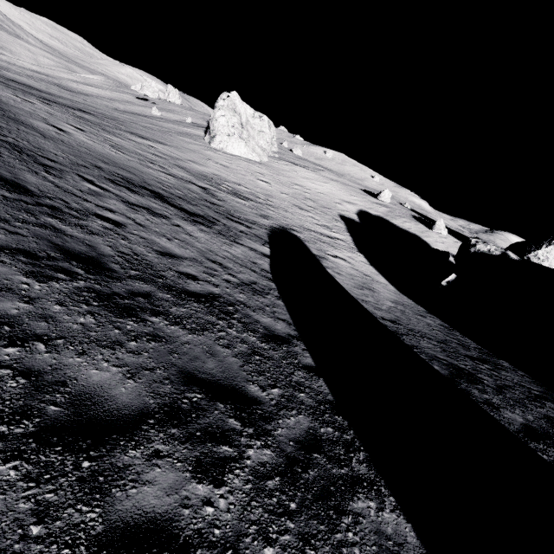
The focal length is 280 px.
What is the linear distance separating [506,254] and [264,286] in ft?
46.7

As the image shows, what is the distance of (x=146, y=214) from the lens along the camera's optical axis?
1032 cm

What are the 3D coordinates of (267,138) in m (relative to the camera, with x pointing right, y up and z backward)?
(-1.61, 22.35, -44.84)

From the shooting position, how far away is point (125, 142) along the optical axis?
68.7 feet

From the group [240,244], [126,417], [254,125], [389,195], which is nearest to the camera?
[126,417]

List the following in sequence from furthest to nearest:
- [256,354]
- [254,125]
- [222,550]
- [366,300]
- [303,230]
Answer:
[254,125]
[303,230]
[366,300]
[256,354]
[222,550]

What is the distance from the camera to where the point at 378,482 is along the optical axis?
3838mm

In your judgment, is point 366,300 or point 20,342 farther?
point 366,300

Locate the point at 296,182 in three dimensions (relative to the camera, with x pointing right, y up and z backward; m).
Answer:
(2.49, 12.12, -35.41)

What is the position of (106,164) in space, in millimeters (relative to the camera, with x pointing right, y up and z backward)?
(-8342, 5470, -13516)

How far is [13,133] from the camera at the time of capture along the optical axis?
11203 mm

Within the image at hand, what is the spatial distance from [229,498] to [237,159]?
3654cm

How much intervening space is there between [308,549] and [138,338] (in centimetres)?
339

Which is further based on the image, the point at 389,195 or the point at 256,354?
the point at 389,195

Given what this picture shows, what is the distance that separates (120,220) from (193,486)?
8.14 metres

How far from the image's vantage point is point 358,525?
3129 mm

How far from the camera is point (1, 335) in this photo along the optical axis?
326cm

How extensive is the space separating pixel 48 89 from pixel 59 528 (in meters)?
59.0

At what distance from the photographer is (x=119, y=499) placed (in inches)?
93.8

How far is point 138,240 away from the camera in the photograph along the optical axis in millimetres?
8008

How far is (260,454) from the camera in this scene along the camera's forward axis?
3.45 m

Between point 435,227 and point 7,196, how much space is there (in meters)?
38.1

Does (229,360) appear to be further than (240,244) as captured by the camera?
No
